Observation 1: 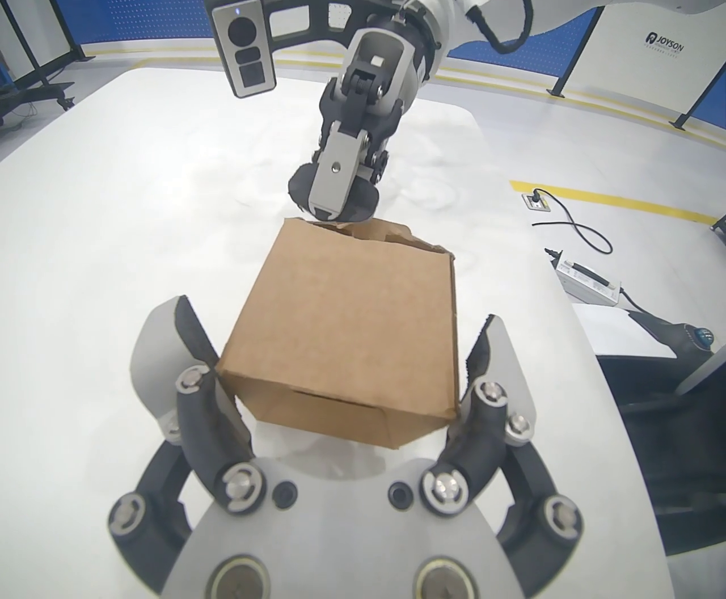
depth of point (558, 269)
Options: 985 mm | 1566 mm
985 mm
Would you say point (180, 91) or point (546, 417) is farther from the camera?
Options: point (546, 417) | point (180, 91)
point (180, 91)
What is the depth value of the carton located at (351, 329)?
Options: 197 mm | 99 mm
99 mm
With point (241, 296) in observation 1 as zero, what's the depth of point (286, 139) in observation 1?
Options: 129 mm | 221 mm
129 mm
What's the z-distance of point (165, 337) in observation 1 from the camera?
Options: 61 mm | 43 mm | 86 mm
86 mm
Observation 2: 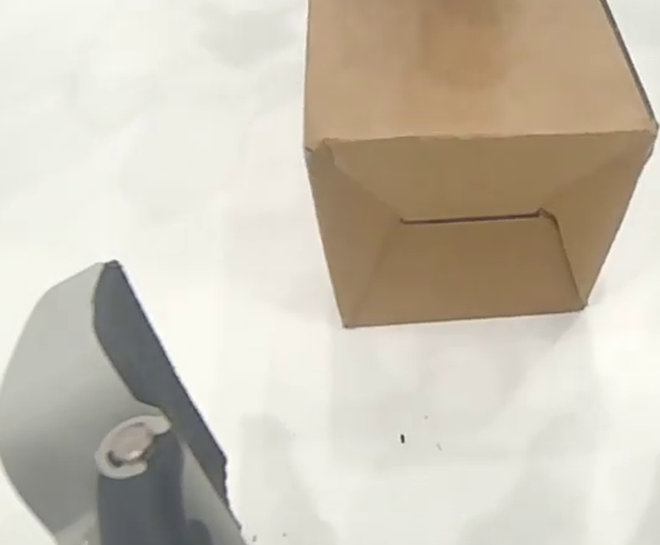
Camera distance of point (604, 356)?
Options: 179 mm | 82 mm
179 mm
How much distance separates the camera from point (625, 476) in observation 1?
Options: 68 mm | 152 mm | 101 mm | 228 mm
152 mm
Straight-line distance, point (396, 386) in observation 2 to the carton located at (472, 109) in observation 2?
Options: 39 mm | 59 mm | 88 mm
88 mm
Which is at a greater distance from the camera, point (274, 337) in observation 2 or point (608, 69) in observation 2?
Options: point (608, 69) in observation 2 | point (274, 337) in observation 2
point (274, 337) in observation 2
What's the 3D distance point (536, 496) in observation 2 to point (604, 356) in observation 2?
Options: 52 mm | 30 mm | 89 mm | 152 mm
52 mm
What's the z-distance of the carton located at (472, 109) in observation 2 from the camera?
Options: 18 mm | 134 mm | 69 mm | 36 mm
134 mm
